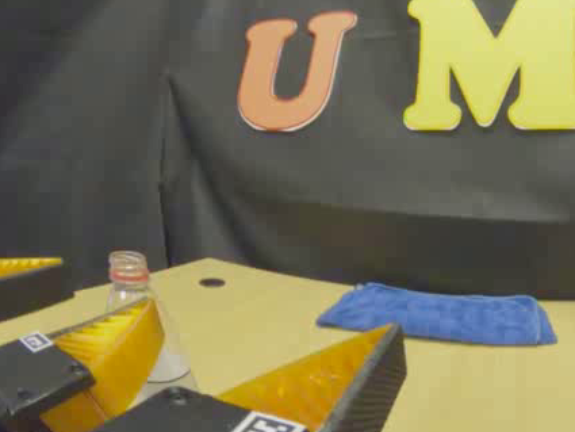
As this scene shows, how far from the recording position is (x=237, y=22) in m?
1.09

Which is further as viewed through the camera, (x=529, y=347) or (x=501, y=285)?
(x=501, y=285)

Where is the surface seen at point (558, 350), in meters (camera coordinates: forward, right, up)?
(0.494, 0.342, -0.231)

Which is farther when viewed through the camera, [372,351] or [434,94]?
[434,94]

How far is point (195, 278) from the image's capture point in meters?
0.94

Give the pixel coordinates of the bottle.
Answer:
(130, 297)

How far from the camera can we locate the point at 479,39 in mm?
654

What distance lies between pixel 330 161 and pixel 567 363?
2.004 ft

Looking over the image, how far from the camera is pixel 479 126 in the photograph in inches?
26.50

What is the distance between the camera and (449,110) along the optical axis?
707mm

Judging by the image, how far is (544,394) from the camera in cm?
40.1

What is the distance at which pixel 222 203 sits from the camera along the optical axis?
1121mm

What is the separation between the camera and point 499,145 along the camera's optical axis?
65.2 cm

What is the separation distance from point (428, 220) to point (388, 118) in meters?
0.23

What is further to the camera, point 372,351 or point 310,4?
point 310,4

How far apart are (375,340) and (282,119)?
873mm

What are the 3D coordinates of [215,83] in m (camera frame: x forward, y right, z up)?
(1.116, -0.217, 0.371)

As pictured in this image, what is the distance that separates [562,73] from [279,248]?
28.67 inches
